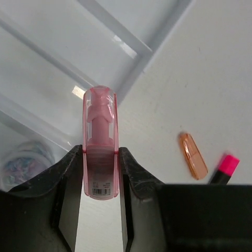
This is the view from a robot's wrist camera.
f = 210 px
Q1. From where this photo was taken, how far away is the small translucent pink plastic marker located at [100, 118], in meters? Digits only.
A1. 0.129

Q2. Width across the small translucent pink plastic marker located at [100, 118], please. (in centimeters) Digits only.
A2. 2.3

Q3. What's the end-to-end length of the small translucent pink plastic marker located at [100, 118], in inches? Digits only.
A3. 3.1

